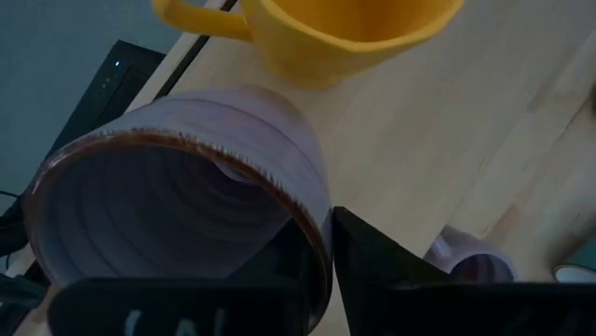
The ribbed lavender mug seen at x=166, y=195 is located 0.071 metres from the end effector's fingertips.
